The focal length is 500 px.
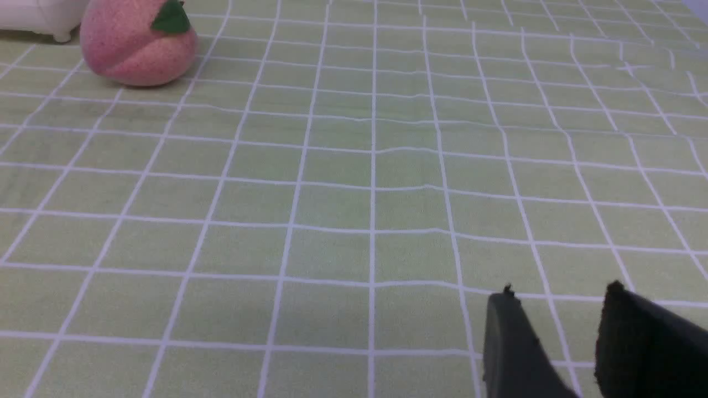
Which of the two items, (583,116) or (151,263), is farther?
(583,116)

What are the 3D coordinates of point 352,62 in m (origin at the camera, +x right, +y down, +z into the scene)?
(-0.011, -0.130, 0.448)

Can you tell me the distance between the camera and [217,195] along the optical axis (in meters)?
0.309

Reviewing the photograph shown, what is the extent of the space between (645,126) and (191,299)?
0.362 metres

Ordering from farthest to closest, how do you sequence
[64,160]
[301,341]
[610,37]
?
[610,37] → [64,160] → [301,341]

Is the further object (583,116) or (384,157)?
(583,116)

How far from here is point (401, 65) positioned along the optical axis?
0.450 m

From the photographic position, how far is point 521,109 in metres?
0.410

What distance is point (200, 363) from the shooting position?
228 millimetres

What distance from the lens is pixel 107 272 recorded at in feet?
0.858

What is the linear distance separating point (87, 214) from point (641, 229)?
1.087ft

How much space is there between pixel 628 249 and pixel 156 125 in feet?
1.049

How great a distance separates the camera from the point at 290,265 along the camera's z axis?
27.3 cm

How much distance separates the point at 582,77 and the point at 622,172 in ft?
0.459

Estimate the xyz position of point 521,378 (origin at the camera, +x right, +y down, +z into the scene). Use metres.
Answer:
(0.025, 0.028, 0.081)

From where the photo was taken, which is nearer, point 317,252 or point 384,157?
point 317,252

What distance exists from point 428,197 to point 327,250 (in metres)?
0.079

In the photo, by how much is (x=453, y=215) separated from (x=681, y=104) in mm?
264

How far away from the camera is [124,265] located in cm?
26.5

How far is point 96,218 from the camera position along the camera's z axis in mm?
289

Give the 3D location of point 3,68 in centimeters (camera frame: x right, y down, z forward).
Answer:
(-28.8, -11.2, 40.0)

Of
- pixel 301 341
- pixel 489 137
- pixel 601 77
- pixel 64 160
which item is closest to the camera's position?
pixel 301 341

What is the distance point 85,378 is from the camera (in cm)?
21.9
